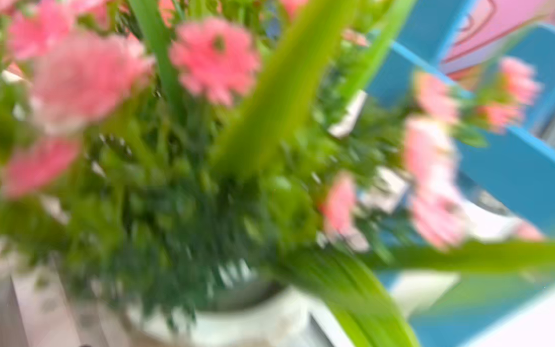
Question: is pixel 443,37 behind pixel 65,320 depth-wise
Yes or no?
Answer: no

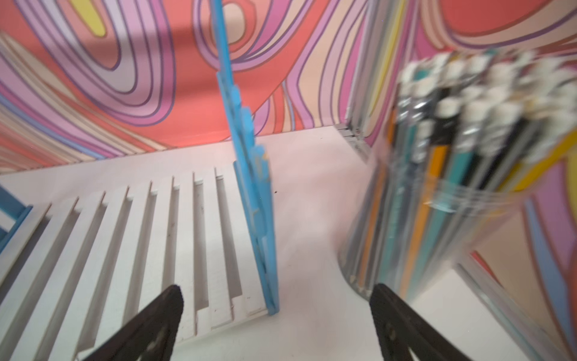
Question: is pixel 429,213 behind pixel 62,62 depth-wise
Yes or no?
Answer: no

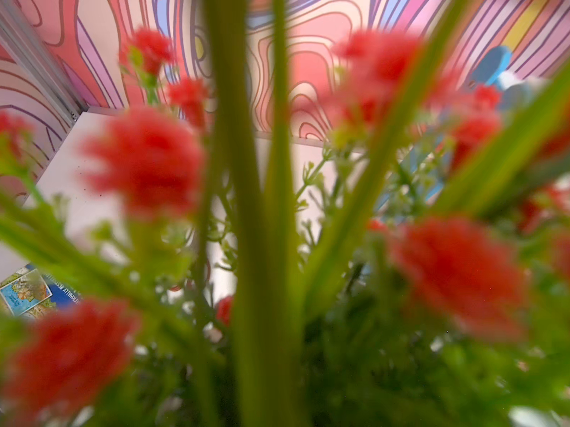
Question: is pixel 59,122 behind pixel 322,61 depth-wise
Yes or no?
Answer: yes

